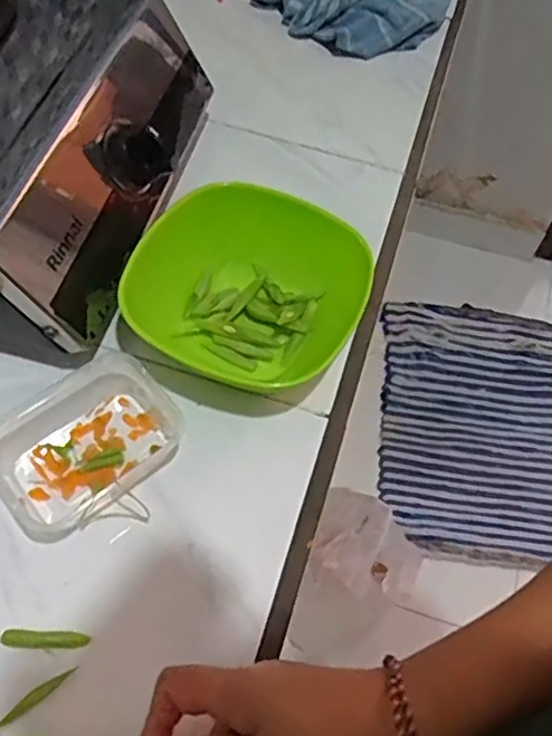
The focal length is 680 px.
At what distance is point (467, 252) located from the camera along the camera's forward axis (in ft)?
5.063

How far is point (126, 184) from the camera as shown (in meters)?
0.467

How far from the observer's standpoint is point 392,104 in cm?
62.1

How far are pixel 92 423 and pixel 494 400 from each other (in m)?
1.119

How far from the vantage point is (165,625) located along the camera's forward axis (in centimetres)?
38.9

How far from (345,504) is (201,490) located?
682 millimetres

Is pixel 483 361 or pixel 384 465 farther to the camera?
pixel 483 361

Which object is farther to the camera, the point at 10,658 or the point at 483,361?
the point at 483,361

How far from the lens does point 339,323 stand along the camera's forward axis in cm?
50.4

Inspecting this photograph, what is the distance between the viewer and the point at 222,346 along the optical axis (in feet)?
1.548

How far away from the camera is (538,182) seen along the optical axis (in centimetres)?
147.2

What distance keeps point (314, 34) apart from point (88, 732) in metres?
0.604

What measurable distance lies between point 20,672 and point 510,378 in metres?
1.238

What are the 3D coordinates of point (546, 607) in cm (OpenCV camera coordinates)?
(12.7, 11.2, 32.7)

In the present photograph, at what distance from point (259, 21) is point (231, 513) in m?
0.505

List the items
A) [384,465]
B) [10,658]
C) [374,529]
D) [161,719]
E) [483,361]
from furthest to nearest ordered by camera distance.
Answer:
[483,361], [384,465], [374,529], [10,658], [161,719]

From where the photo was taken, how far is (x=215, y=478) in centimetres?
43.3

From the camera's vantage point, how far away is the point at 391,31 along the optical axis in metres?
0.654

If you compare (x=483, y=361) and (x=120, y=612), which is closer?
(x=120, y=612)

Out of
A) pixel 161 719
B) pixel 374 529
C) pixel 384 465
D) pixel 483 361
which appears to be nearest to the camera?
pixel 161 719

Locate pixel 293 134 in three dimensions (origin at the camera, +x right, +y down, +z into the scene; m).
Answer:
(0.015, -0.207, 0.595)

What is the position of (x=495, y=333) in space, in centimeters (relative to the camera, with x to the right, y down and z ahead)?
(47.8, -7.6, 148.4)

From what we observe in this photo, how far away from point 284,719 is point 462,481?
1.066 meters
